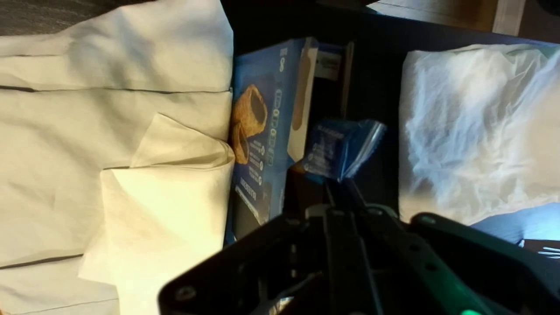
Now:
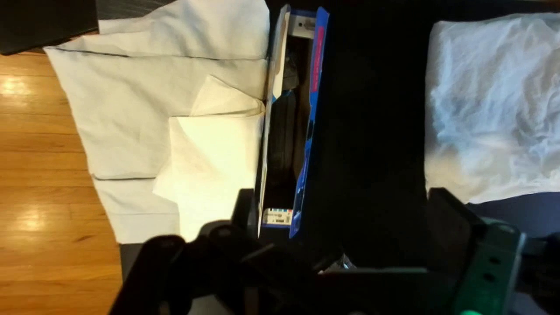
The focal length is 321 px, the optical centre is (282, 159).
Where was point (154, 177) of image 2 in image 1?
[79, 255]
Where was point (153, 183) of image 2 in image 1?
[79, 263]
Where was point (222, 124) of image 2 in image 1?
[178, 176]
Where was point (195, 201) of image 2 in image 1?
[142, 278]
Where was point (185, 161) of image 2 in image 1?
[126, 228]
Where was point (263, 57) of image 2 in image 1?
[227, 88]
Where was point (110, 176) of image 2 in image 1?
[8, 261]
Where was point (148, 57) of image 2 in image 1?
[65, 90]
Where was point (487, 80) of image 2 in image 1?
[455, 110]
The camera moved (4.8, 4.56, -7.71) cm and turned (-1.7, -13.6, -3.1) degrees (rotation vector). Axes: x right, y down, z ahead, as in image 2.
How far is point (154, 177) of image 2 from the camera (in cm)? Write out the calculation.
Match in image 1: (79, 255)
Lens distortion: small
With the camera's turn undone = (79, 255) rotated by (1.7, 13.6, 3.1) degrees = (170, 227)
Disparity in y = 227 − 177 = 50 px
Pixels from centre = 227 − 159 = 68 px
Depth = (focal length × move down − pixels from centre × move ahead) / disparity = (321 × 4.56 − 68 × (-7.71)) / 50 = (1463.76 − (-524.28)) / 50 = 1988.04 / 50 = 39.8 cm
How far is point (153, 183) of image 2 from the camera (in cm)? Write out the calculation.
Match in image 1: (79, 263)
Lens distortion: small
With the camera's turn undone = (79, 263) rotated by (1.7, 13.6, 3.1) degrees = (170, 234)
Disparity in y = 234 − 183 = 51 px
Pixels from centre = 234 − 159 = 75 px
Depth = (focal length × move down − pixels from centre × move ahead) / disparity = (321 × 4.56 − 75 × (-7.71)) / 51 = (1463.76 − (-578.25)) / 51 = 2042.01 / 51 = 40.0 cm
